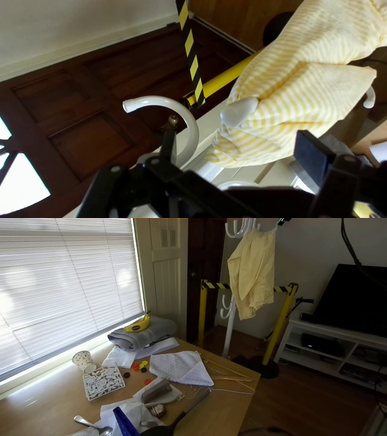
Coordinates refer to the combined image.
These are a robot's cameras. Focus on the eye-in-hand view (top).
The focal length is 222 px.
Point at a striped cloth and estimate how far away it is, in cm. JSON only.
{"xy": [302, 94], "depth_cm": 20.8}
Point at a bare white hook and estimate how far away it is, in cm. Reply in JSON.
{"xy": [190, 127], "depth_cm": 33.4}
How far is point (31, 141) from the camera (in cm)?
98.3
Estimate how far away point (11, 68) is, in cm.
121.8
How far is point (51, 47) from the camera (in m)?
1.34
